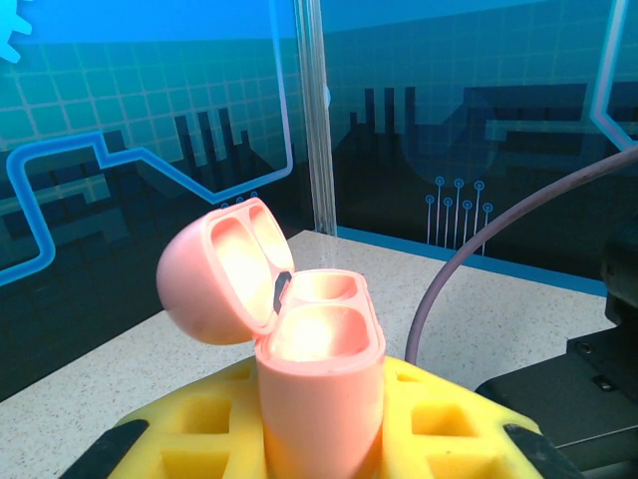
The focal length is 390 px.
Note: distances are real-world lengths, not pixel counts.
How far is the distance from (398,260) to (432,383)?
0.660 m

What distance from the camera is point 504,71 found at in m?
0.598

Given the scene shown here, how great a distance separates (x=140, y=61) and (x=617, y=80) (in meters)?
0.661

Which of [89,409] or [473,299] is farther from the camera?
[473,299]

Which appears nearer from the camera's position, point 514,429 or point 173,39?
point 514,429

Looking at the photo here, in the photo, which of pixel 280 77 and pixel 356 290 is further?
pixel 280 77

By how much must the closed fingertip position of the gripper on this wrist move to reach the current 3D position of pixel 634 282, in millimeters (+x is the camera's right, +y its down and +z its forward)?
(123, -17, 59)

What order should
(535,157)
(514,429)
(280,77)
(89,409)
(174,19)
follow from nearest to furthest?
(514,429) → (89,409) → (174,19) → (535,157) → (280,77)

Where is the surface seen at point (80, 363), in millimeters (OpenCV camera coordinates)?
(-333, 174, 536)

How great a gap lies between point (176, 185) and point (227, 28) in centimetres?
27.8

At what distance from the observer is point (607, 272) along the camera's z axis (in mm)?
165

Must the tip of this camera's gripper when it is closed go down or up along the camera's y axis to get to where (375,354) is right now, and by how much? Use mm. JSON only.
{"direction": "up", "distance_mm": 16}

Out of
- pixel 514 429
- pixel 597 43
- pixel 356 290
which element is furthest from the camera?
pixel 597 43

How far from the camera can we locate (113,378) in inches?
19.81

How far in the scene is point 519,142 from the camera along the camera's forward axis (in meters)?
0.622

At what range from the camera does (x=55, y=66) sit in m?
0.471

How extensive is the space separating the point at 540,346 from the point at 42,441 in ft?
1.954

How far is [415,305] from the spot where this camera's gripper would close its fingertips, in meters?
0.523

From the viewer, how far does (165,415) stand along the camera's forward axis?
69 mm

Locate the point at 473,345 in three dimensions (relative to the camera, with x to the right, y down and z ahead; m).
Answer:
(0.200, 0.138, 0.500)

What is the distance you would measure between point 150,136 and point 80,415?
384mm

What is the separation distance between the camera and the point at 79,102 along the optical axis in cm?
49.8

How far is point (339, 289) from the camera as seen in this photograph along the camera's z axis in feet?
0.324

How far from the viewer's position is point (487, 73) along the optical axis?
2.013 feet

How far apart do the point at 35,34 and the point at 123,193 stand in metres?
0.211

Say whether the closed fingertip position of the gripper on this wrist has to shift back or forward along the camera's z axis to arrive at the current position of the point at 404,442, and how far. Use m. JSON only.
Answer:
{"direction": "back", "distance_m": 0.031}

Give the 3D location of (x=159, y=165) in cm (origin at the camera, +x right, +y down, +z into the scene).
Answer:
(-24.7, -11.4, 59.8)
